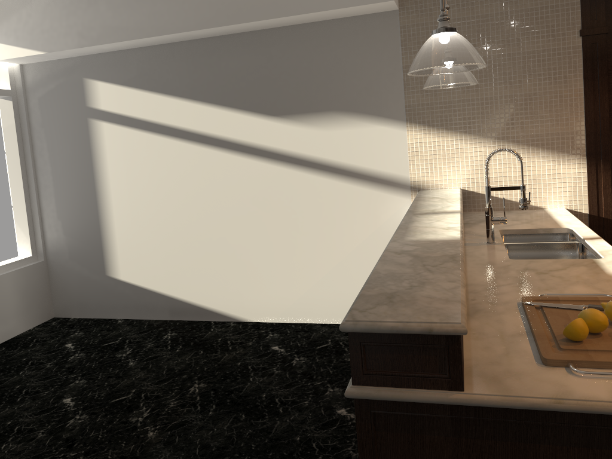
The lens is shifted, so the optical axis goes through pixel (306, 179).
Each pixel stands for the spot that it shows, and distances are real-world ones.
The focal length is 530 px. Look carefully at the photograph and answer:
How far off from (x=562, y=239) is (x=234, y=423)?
2.22 meters

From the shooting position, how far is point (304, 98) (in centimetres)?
430

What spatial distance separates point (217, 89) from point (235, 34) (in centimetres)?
48

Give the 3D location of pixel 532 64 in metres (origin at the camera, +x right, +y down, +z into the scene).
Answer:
(1.63, -0.83, 3.81)

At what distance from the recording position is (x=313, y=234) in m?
4.41

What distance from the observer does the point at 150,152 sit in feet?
15.6

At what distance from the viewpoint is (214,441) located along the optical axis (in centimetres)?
283

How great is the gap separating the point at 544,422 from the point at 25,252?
507cm

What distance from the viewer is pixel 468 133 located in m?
3.98

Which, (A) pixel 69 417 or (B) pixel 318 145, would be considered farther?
(B) pixel 318 145

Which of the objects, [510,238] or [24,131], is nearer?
[510,238]

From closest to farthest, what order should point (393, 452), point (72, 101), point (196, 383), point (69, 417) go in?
point (393, 452), point (69, 417), point (196, 383), point (72, 101)

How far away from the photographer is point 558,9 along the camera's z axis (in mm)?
3725

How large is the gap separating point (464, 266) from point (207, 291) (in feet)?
10.8

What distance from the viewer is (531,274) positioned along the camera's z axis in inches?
90.5

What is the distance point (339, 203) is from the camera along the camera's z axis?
431 cm

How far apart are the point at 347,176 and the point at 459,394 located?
2.99 m

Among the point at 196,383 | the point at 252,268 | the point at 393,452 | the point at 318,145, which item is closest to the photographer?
the point at 393,452

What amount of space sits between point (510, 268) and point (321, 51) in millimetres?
2444

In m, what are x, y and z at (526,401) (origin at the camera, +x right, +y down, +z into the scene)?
(0.54, 0.54, 1.29)

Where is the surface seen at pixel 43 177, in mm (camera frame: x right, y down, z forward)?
(-2539, -18, 5111)

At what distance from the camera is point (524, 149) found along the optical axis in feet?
12.7

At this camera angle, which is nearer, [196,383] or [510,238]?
[510,238]
